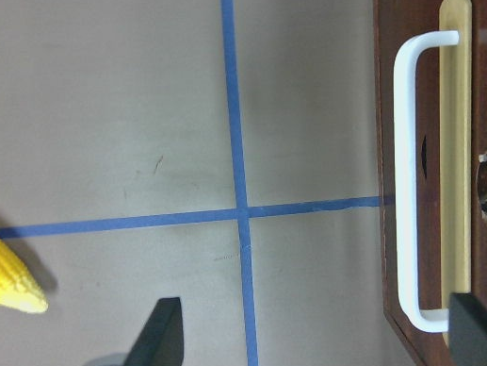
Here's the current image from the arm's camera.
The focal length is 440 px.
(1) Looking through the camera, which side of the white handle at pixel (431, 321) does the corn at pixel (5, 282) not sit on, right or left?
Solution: right
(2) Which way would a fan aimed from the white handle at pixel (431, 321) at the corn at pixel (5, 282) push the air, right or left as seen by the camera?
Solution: left
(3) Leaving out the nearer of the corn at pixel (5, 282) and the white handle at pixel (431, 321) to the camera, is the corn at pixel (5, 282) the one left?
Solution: yes
